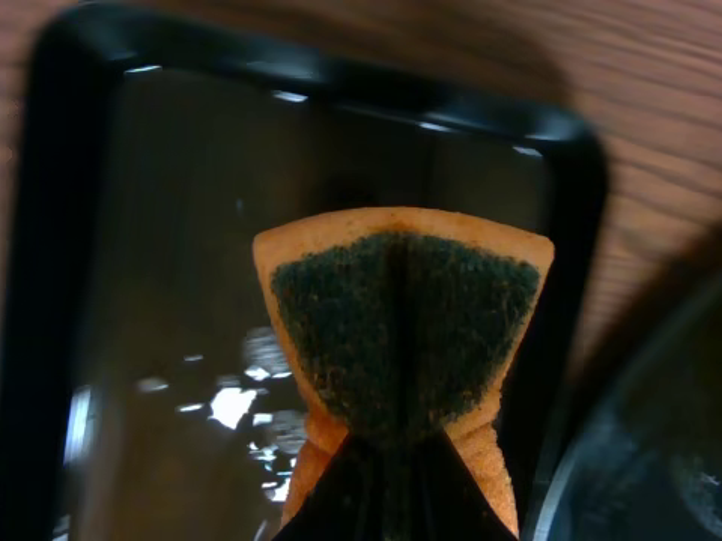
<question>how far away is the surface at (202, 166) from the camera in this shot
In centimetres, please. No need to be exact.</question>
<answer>~19 centimetres</answer>
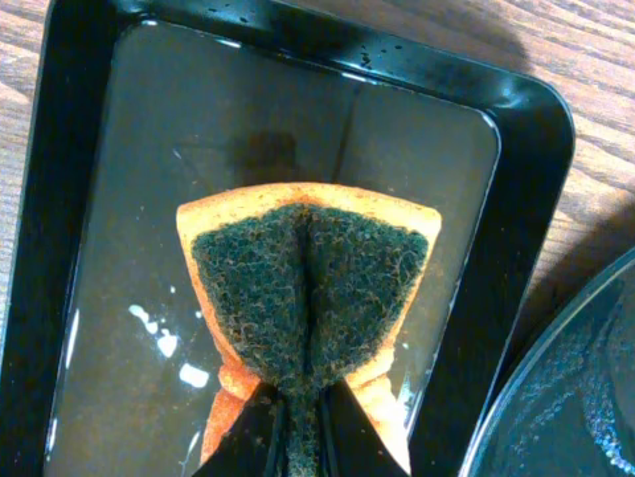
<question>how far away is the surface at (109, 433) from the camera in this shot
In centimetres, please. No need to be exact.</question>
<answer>~20 centimetres</answer>
